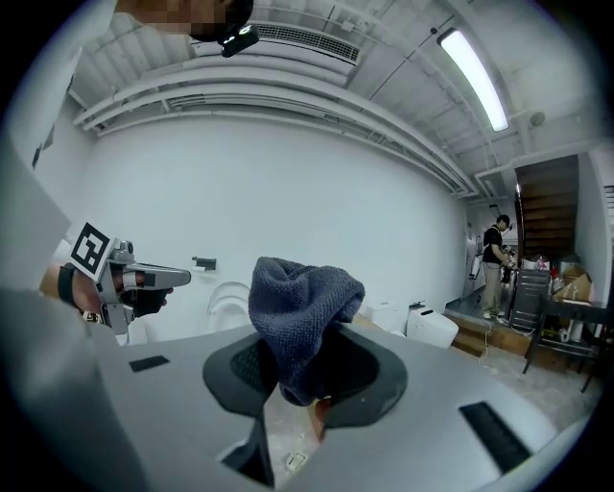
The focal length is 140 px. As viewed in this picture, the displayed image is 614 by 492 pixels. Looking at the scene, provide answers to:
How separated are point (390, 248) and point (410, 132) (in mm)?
1257

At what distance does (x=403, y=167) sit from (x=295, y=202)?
5.214 feet

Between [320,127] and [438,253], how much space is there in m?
2.372

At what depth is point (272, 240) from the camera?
1.153 metres

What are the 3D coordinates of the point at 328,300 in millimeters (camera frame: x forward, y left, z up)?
(85, -13, -32)

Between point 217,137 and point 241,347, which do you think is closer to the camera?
point 241,347

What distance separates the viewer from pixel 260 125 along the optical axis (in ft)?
3.618

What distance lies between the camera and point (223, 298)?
32.41 inches

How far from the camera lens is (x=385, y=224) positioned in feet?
4.811

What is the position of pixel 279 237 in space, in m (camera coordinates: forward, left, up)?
(1.167, 0.229, 0.077)

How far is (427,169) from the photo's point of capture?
1541 millimetres

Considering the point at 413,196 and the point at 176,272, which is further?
the point at 413,196

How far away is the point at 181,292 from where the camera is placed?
3.096ft

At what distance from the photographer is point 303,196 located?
4.010ft

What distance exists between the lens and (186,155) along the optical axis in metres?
0.927

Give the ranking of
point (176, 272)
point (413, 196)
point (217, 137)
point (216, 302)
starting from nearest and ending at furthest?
1. point (176, 272)
2. point (216, 302)
3. point (217, 137)
4. point (413, 196)

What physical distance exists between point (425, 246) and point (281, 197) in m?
1.964

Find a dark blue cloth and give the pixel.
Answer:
[302,308]
